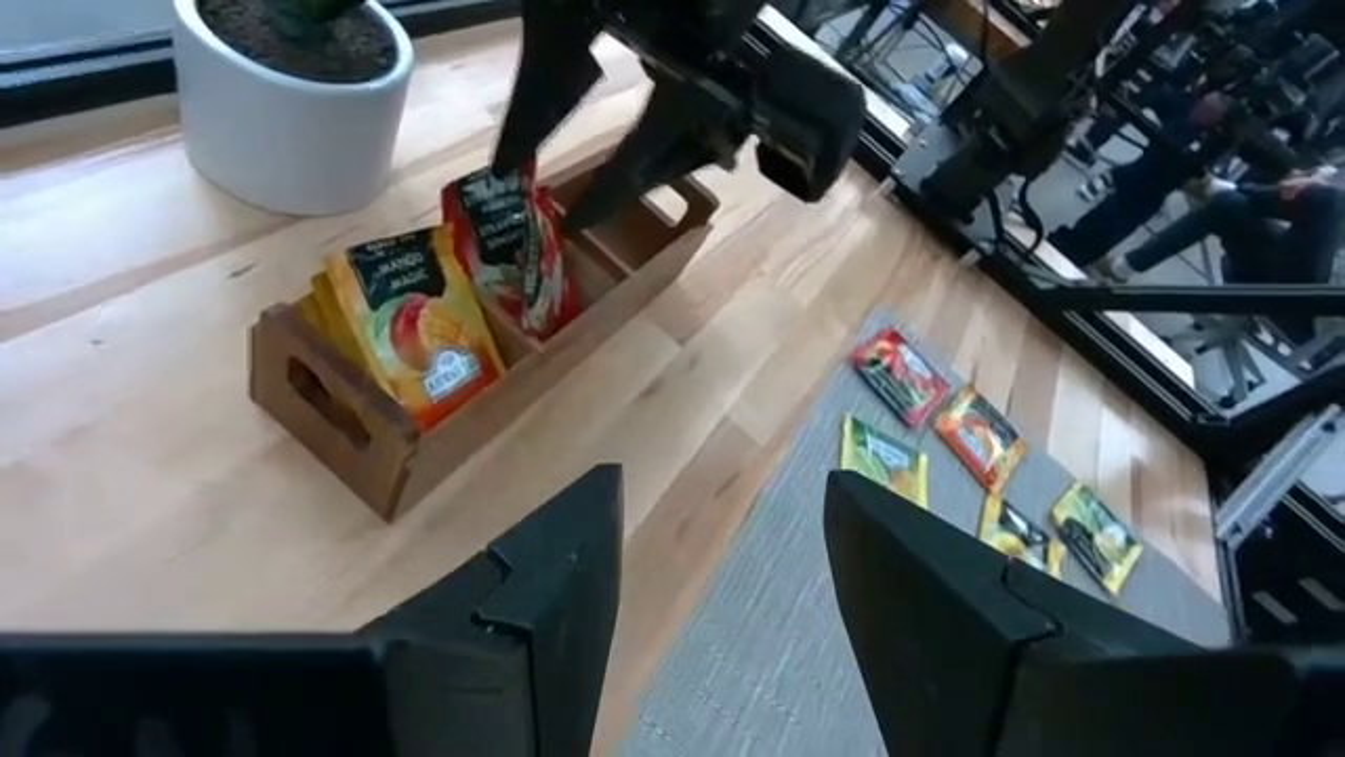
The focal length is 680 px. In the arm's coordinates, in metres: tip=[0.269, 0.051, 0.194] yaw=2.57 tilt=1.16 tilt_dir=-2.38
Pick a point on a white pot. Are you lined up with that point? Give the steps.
White pot: at (295, 106)
Going straight down, the gripper lands: below the image
Offset right in the image ≈ -0.135 m
Offset up in the image ≈ 0.217 m
Image right, in the arm's axes = (cos(yaw), sin(yaw)) = (cos(2.57), sin(2.57)) = (-0.841, 0.541)
Image up, in the arm's axes = (-sin(yaw), cos(yaw)) = (-0.541, -0.841)
Move = offset right × image right + offset up × image up = -0.135 × (-0.841, 0.541) + 0.217 × (-0.541, -0.841) = (-0.004, -0.256) m
Target = tip + move = (0.269, 0.051) + (-0.004, -0.256) = (0.265, -0.205) m
Length of the move = √((-0.004)² + (-0.256)²) = 0.256 m
Lined up (within 0.02 m)? 0.256 ≥ 0.02, so no
